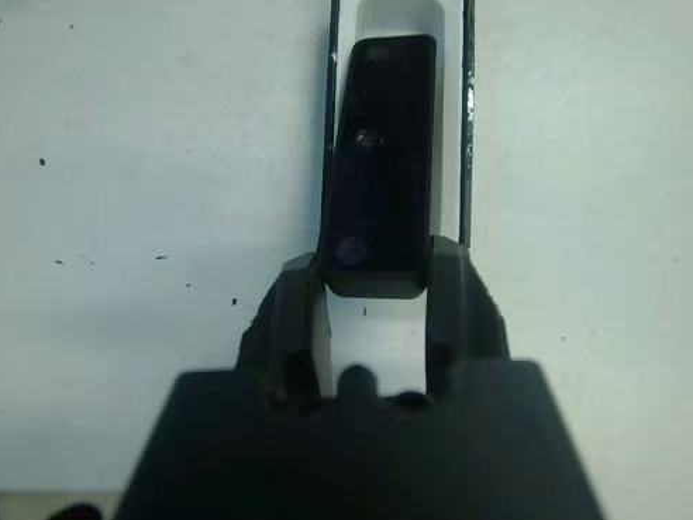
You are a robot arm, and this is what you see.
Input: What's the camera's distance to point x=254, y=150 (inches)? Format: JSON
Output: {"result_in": 6.9}
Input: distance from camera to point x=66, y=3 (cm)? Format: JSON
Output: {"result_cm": 18.5}
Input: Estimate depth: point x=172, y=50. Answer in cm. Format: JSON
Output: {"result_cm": 18.1}
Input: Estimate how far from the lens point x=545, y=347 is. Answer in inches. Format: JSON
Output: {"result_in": 6.4}
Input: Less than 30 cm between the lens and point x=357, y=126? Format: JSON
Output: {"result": true}
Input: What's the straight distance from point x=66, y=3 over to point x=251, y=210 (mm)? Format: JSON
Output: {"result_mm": 121}
